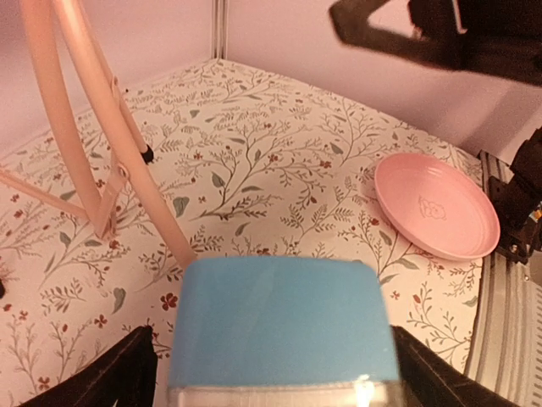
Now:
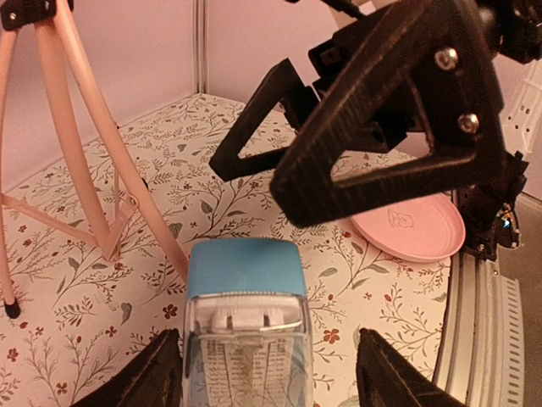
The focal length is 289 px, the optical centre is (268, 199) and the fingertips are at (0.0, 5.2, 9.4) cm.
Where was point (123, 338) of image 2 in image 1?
[113, 330]
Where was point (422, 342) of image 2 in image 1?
[450, 353]
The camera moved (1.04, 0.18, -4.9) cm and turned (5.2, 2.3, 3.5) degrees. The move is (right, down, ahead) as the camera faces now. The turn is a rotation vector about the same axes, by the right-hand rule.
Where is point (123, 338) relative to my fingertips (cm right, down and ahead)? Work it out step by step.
Same point in image 1: (113, 330)
Lens distortion: large, but it has little effect on this depth
Without the rotation = (113, 330) rotated by (-5.2, -2.3, -3.5) degrees = (99, 377)
Disparity in y = 377 - 338 = 39 px
Pixels from centre = 377 - 199 = 178 px
Depth = (focal length · move down - pixels from centre · move ahead) / disparity = (289 · 0.18 - 178 · (-4.9)) / 39 = (52.02 - (-872.2)) / 39 = 924.22 / 39 = 23.7 cm
Right of the camera ≈ -14.3 cm
Down from the camera ≈ 13.6 cm
From the fingertips = (right, down, depth) - fingertips = (-14.3, 13.6, 23.7) - (0.0, 5.2, 9.4) = (-14.3, 8.4, 14.3) cm
Between the fingers? no
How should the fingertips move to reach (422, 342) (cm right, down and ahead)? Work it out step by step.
Same point in image 1: (450, 353)
Lens distortion: too large to triangulate
Depth ≈ 25.7 cm
Right of the camera ≈ 16.7 cm
Down from the camera ≈ 15.5 cm
From the fingertips = (right, down, depth) - fingertips = (16.7, 15.5, 25.7) - (0.0, 5.2, 9.4) = (16.7, 10.3, 16.3) cm
Between the fingers? no
